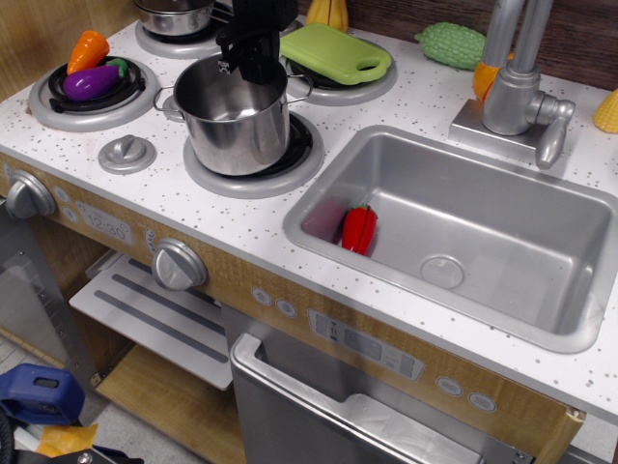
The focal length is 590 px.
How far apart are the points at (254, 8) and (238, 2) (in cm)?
1.4
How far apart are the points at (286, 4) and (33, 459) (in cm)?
36.0
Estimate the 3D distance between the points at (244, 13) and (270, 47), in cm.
4.7
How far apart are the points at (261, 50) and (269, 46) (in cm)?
2.7
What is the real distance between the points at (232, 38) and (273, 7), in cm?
4.0
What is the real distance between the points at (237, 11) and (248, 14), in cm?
1.1
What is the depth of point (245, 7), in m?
0.471
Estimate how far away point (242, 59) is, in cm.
48.8
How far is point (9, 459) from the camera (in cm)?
26.1
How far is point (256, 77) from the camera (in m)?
0.524
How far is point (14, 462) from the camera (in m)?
0.260
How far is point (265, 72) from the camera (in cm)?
51.2
